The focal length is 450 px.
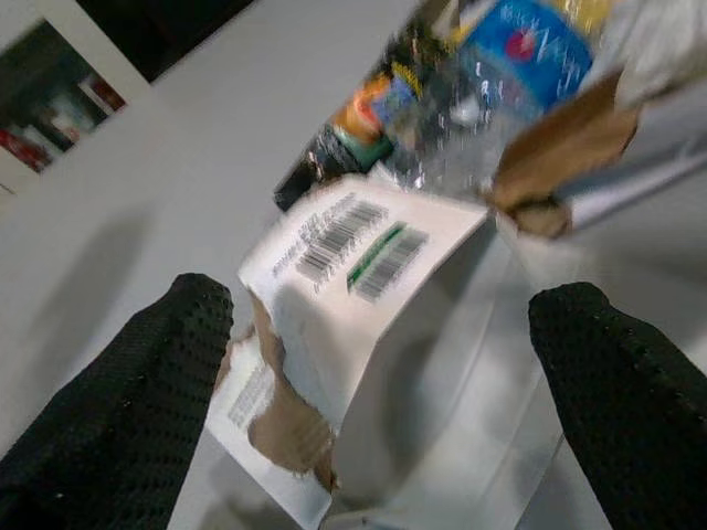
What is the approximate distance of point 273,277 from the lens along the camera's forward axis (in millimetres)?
142

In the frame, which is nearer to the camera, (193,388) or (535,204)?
(193,388)

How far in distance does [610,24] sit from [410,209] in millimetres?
80

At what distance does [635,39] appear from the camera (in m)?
0.126

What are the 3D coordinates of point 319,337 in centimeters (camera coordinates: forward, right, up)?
(12.2, -0.8, -2.2)

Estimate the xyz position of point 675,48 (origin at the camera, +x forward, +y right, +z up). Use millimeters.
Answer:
(124, 88, 56)

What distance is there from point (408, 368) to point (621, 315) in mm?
70

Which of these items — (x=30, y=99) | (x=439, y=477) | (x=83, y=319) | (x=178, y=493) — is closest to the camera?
(x=178, y=493)

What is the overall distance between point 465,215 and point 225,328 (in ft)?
0.242

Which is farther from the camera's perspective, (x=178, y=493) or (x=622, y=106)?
(x=622, y=106)

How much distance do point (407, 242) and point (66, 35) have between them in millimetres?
988

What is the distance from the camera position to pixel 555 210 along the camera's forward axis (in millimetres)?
155

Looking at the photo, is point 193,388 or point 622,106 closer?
point 193,388

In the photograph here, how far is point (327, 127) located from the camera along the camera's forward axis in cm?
21.3

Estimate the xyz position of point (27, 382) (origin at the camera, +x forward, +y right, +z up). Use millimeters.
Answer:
(270, -191, -75)

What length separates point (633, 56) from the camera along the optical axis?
0.411 feet

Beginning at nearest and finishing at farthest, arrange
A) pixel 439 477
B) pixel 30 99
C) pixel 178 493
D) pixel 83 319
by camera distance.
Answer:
pixel 178 493, pixel 439 477, pixel 83 319, pixel 30 99

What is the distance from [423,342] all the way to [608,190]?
8.1 cm

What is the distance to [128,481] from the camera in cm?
6.2

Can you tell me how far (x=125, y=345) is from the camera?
72mm

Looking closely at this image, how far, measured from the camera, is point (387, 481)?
0.130 m

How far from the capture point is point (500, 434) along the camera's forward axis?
12.9 cm
